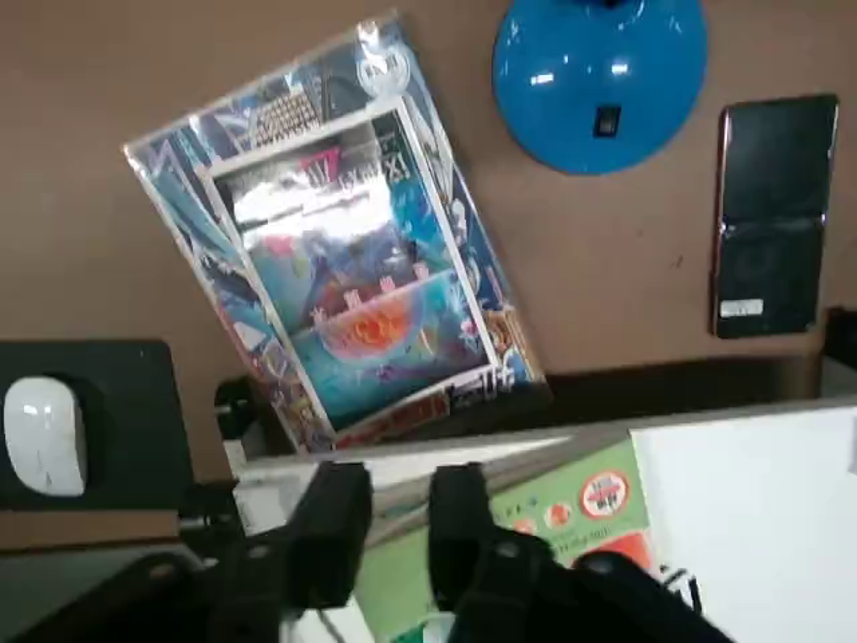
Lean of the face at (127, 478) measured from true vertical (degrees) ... 89°
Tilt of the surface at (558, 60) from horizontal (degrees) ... 4°
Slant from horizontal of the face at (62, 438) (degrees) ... 6°
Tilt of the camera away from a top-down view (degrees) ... 17°
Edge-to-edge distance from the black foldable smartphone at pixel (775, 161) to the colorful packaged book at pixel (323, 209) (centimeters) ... 13.1 cm
